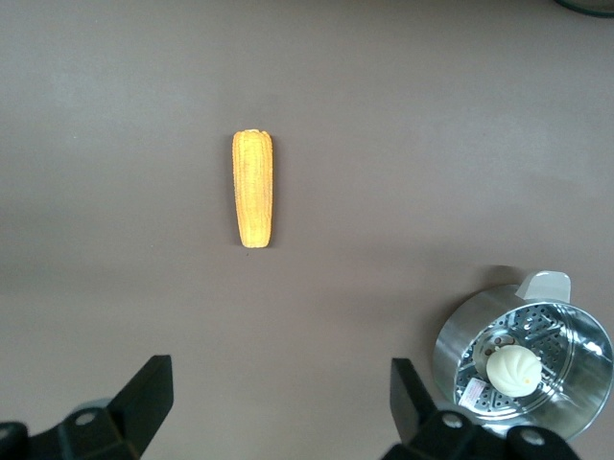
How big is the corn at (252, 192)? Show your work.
True size: about 15.2 cm
Opposite edges: (252, 129), (252, 247)
Size in the image = 247 - 129 = 118 px
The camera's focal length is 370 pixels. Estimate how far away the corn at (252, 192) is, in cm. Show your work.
Depth = focal length * true size / size in the image = 370 * 15.2 / 118 = 47.7 cm
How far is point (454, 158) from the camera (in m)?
0.53
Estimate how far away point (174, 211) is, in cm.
51.4
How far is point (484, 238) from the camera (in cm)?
55.4
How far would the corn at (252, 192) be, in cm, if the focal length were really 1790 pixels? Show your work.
Depth = focal length * true size / size in the image = 1790 * 15.2 / 118 = 230.6 cm
